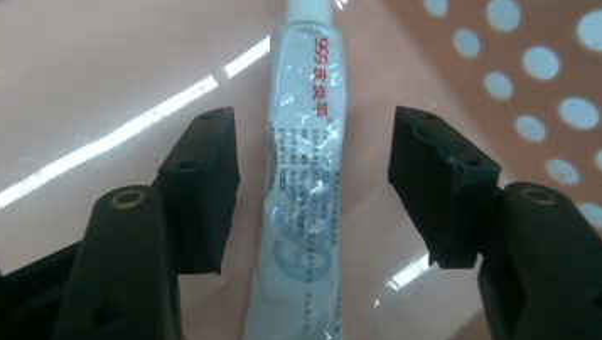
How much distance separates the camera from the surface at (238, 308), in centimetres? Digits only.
11.2
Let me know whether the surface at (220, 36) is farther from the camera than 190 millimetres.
No.
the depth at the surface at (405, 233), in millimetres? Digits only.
119
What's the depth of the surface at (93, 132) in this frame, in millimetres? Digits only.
112
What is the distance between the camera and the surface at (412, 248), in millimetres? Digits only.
119
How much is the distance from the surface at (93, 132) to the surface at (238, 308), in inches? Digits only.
2.8
